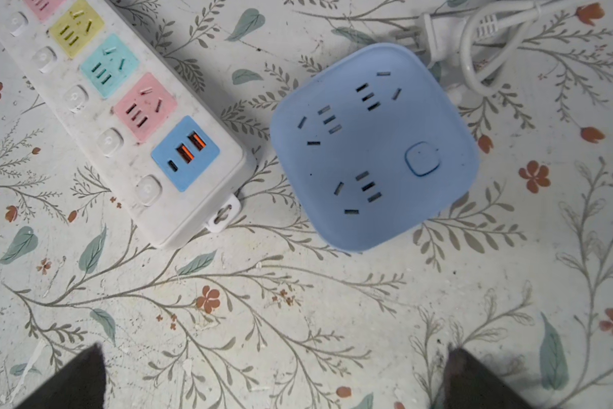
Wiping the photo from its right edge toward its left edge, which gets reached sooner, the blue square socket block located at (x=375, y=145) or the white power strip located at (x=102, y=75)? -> the blue square socket block
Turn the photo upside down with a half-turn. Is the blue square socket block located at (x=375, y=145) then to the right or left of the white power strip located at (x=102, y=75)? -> left
